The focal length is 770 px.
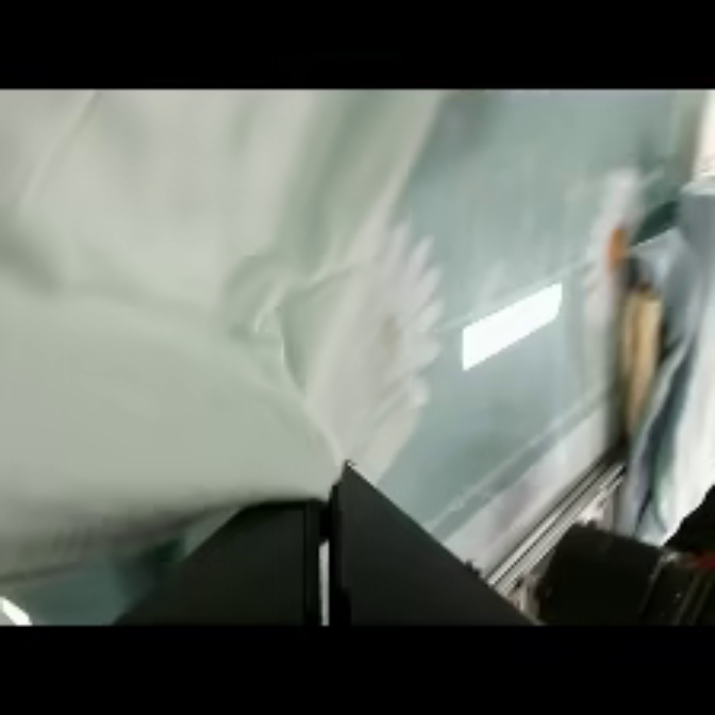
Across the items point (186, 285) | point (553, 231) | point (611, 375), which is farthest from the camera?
point (611, 375)

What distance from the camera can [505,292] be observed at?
44.9 centimetres

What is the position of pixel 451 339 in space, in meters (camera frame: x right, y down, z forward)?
(0.063, -0.016, 0.411)

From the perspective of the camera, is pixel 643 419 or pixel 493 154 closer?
pixel 493 154

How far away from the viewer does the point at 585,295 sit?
54.9cm

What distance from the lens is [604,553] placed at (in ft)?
1.811

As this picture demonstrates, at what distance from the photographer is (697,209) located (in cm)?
62.7

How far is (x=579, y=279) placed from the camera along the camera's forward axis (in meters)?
0.535

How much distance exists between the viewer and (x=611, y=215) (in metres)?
0.556

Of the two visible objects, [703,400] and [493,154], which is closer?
[493,154]

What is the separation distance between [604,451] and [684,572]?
0.496 ft

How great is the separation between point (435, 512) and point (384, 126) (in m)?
0.221

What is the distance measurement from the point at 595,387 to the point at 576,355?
0.060 meters

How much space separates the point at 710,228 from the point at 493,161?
30.5 cm

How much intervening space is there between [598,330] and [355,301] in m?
0.324

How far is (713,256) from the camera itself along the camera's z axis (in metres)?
0.608

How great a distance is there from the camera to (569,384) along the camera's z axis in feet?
1.843

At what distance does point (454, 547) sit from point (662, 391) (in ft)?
0.972

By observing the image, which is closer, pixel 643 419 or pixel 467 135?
pixel 467 135

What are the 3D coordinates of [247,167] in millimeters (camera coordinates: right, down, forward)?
(-29, -69, 262)

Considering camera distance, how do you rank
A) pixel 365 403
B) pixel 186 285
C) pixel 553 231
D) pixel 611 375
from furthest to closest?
pixel 611 375
pixel 553 231
pixel 365 403
pixel 186 285

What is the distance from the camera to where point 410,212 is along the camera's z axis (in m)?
0.353

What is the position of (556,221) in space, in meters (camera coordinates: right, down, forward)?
(0.141, -0.093, 0.483)
